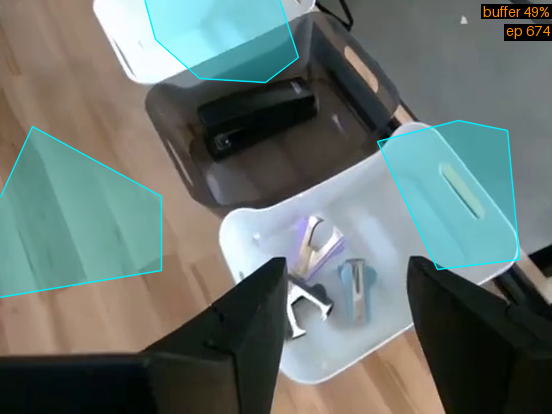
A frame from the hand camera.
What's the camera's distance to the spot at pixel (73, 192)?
40.9 cm
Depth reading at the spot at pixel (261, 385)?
7.5 cm
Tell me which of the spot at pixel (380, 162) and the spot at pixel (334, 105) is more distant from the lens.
the spot at pixel (334, 105)
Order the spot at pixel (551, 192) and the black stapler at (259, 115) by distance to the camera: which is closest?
the black stapler at (259, 115)
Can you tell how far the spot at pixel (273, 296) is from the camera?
8.2 cm
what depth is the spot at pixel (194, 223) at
37.9 cm
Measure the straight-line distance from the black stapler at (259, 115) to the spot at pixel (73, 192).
21.1 cm
